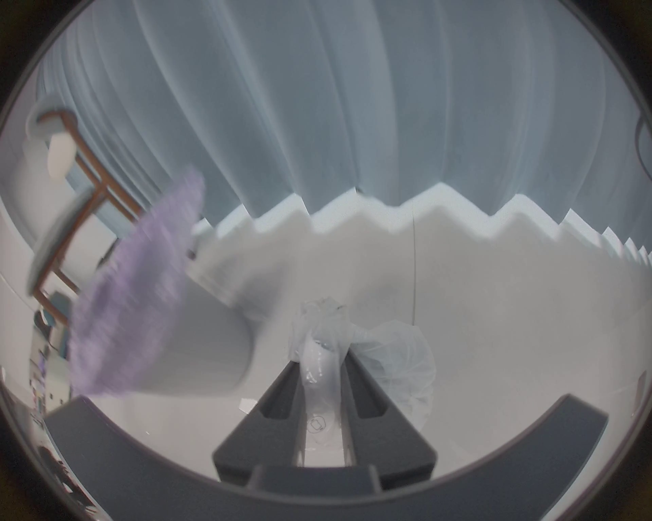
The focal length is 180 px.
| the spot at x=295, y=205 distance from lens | 50.1 cm |
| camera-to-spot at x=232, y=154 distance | 33.6 cm |
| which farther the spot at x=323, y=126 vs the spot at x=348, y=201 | The spot at x=348, y=201 |
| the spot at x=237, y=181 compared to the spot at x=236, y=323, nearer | The spot at x=236, y=323 |
